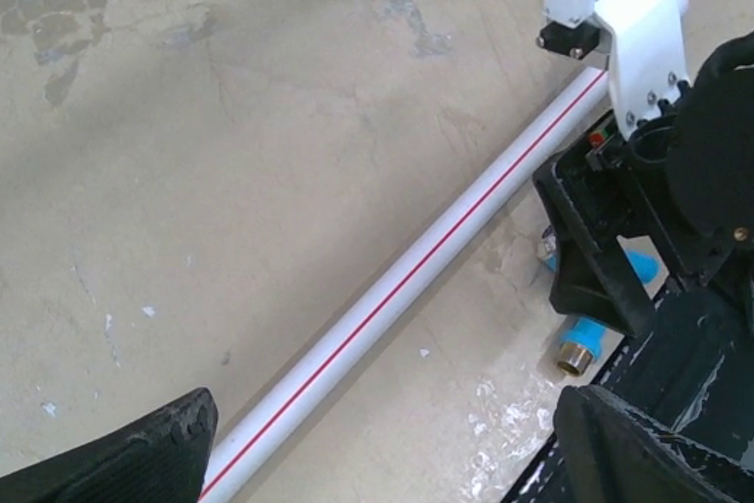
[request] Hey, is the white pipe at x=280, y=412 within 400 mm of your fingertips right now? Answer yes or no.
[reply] Yes.
